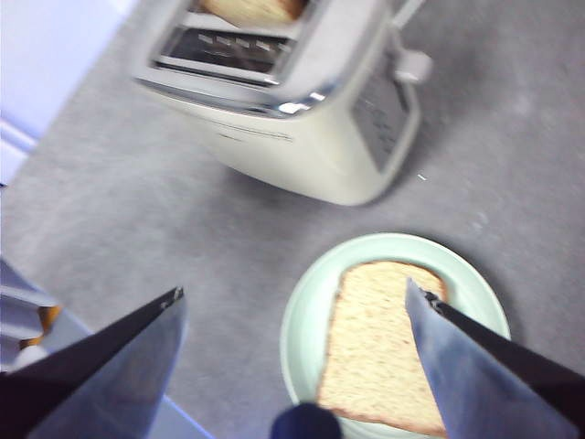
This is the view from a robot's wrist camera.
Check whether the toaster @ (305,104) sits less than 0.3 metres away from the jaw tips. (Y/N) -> Y.
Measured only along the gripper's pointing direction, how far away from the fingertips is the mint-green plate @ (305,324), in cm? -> 23.8 centimetres in the pointing direction.
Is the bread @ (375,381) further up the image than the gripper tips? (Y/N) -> N.
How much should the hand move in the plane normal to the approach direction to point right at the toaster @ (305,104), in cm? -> The alignment correction needed for the toaster @ (305,104) in the tool frame is 0.5 centimetres to the right and 4.0 centimetres up.
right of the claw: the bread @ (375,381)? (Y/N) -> Y.
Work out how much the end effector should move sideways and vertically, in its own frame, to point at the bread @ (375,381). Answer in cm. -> The sideways and vertical offset from the gripper's axis to the bread @ (375,381) is 6.5 centimetres to the right and 18.7 centimetres down.
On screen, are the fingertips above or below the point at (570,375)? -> The fingertips appear above the point at (570,375) in the shot.
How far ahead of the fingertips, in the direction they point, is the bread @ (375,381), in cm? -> 16.5 centimetres ahead.
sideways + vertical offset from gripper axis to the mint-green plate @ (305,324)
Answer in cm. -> Move the gripper 0.7 centimetres to the right and 18.1 centimetres down.
